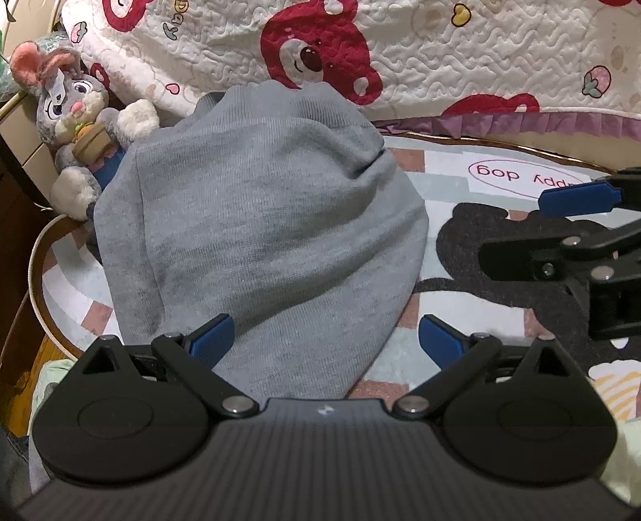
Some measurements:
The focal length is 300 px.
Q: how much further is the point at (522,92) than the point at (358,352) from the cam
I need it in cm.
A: 10.7 cm
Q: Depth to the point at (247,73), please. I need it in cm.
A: 51.5 cm
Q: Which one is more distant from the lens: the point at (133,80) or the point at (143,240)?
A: the point at (133,80)
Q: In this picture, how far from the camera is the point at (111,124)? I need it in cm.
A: 49.6 cm
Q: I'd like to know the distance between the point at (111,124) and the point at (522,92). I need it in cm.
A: 81.6 cm
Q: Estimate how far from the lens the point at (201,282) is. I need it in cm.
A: 27.7 cm
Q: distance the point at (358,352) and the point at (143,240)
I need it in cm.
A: 25.6 cm
